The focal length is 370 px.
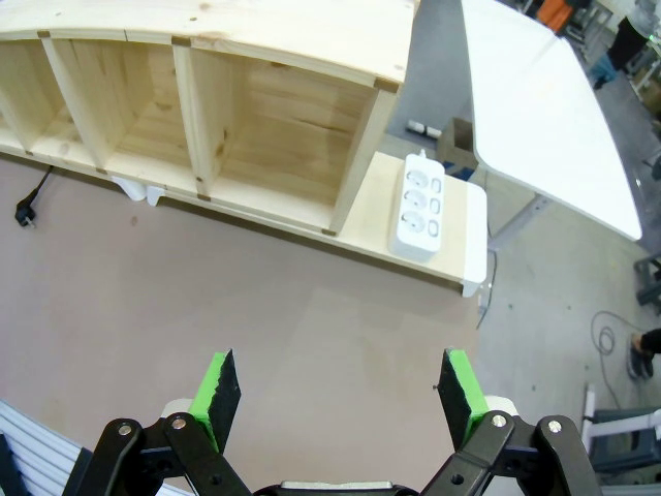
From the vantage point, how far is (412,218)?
0.540 m

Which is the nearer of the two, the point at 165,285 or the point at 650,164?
the point at 165,285

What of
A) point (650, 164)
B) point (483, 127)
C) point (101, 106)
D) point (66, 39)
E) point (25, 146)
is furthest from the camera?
point (650, 164)

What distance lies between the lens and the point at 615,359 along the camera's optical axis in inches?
67.94

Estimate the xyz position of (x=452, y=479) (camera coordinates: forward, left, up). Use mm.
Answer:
(72, -28, -51)

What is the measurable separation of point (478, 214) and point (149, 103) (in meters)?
0.618

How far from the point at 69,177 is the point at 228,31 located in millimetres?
475

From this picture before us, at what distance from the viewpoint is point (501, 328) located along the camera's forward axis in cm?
166.9

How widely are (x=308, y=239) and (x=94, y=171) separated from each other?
14.68 inches

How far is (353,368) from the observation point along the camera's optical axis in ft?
1.714

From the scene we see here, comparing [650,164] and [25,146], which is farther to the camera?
[650,164]

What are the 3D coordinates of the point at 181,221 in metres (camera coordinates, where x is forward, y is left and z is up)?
(0.567, 0.240, 0.055)

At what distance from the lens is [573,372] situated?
5.369 feet

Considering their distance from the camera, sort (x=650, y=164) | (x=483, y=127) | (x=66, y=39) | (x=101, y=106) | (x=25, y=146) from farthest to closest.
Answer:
(x=650, y=164)
(x=483, y=127)
(x=25, y=146)
(x=101, y=106)
(x=66, y=39)

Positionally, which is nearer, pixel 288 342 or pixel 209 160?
pixel 209 160

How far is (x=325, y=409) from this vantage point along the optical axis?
0.490 metres

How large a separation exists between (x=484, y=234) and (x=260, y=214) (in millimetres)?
374

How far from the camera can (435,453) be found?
1.596 ft

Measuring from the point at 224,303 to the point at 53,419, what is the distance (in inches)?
12.77

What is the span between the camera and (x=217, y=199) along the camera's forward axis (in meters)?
0.522

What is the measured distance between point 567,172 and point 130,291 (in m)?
1.042

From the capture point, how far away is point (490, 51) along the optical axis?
1065 mm

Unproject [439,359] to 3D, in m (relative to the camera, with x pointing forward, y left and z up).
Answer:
(0.551, -0.168, -0.160)
